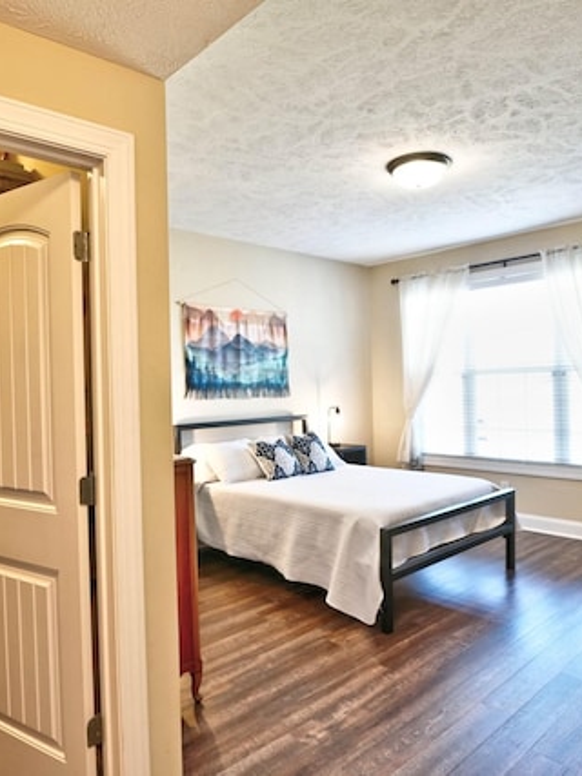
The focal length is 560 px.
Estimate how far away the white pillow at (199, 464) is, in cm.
426.2
